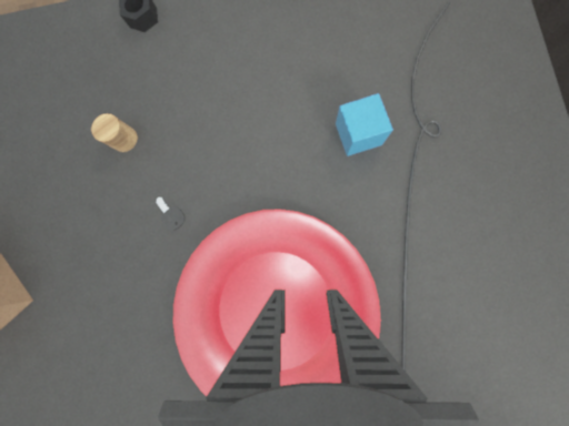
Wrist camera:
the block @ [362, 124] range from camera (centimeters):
26.9
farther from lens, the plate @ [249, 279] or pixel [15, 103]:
pixel [15, 103]
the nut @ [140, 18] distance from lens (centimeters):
33.4
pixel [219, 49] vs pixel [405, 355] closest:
pixel [405, 355]
